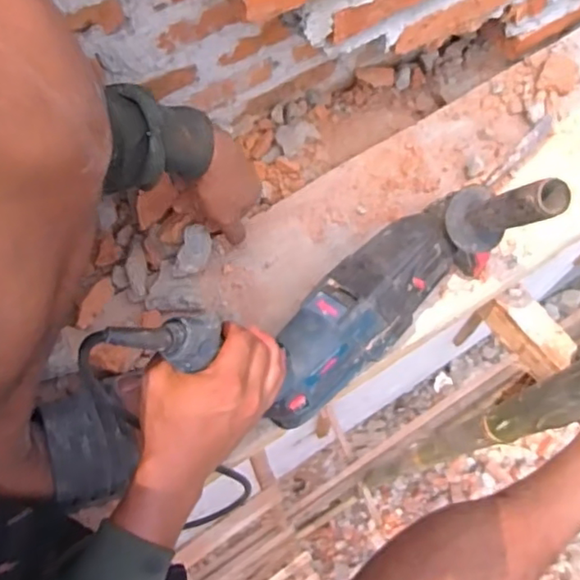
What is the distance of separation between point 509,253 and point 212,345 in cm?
38.0

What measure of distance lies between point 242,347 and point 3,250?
0.20 m

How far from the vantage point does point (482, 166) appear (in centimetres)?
68.5

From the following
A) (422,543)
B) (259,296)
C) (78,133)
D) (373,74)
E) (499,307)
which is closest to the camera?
(78,133)

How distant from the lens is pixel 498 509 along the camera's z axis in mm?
535

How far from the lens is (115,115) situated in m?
0.48

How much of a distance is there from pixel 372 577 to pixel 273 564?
88.13 inches

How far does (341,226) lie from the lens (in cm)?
68.0

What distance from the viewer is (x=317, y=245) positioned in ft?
2.21

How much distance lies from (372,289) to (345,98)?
0.35 meters

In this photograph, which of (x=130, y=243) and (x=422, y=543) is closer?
(x=422, y=543)

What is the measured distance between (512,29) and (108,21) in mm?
495

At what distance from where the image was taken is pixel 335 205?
0.69 m

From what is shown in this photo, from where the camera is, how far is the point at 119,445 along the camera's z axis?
533 mm

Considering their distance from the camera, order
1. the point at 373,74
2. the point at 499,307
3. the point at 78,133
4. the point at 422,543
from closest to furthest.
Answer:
1. the point at 78,133
2. the point at 422,543
3. the point at 499,307
4. the point at 373,74

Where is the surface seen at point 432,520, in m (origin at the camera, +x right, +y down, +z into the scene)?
(0.135, 0.216, 0.537)

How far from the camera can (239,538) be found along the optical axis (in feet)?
7.19

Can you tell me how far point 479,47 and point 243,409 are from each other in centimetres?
62.9

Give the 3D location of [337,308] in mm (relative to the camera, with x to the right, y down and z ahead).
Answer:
(46, 18, 549)

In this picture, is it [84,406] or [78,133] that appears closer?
[78,133]

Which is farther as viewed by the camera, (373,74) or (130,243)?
(373,74)

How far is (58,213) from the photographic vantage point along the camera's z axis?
0.30m

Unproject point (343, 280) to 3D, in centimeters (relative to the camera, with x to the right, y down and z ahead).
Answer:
(5.2, -0.8, 56.2)
